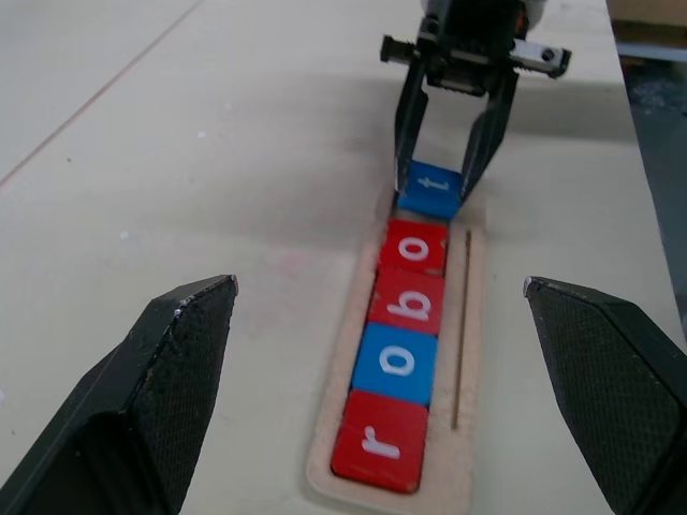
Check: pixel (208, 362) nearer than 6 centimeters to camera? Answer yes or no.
no
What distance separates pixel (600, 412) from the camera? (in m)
about 0.073 meters
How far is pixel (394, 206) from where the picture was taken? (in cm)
about 23.5 centimeters
